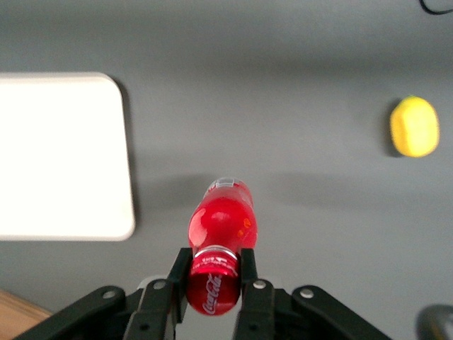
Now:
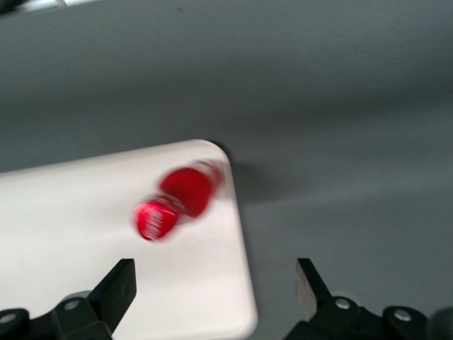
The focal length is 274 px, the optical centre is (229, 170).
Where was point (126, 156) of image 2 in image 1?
[44, 86]
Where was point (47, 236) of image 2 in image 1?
out of view
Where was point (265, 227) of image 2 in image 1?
[156, 162]
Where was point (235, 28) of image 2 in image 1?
out of view
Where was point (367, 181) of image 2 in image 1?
[242, 137]
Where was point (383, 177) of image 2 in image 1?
[255, 135]
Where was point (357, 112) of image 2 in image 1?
[240, 77]
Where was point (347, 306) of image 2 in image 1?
on the gripper
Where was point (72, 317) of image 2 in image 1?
on the gripper
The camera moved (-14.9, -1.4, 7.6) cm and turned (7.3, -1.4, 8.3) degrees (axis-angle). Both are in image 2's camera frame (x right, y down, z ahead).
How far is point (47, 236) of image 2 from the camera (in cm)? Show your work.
Match in image 1: out of view, so can't triangulate
Estimated depth ≈ 36.1 cm
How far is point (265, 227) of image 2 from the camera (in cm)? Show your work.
Match in image 1: (156, 162)
Lens distortion: small
Without the rotation = (156, 162) rotated by (-7.3, 1.4, -8.3) degrees = (165, 207)
Disparity in x = 165 − 265 = -100 px
Pixels from centre = 165 − 229 = -64 px
Depth = (focal length × move right − pixels from centre × move ahead) ÷ disparity = (274 × (-14.9) − (-64) × 7.6) ÷ (-100) = (-4082.6 − (-486.4)) ÷ (-100) = -3596.2 ÷ (-100) = 36.0 cm
